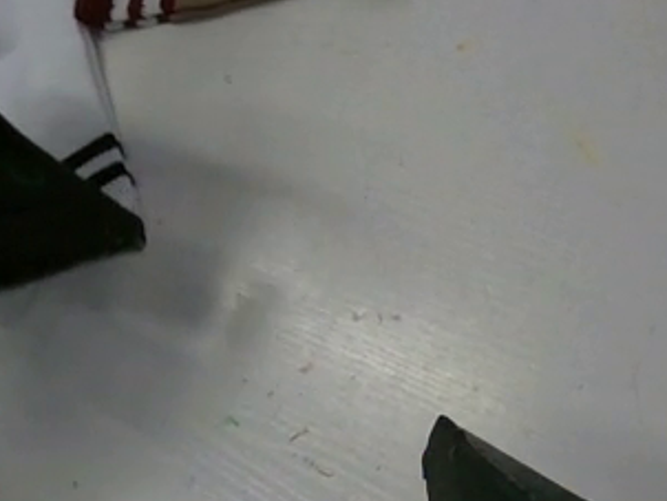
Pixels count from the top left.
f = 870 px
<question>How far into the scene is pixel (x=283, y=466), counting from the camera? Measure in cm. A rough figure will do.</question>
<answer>around 34 centimetres</answer>
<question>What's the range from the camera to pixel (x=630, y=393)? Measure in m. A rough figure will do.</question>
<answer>around 0.32 metres</answer>
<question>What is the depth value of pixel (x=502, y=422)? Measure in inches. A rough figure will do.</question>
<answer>around 13 inches</answer>
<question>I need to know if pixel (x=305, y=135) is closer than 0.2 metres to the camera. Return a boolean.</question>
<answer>false</answer>
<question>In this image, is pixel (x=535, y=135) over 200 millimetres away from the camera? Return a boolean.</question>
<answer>true</answer>
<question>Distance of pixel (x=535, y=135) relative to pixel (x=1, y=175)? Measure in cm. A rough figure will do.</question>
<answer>around 21 centimetres</answer>
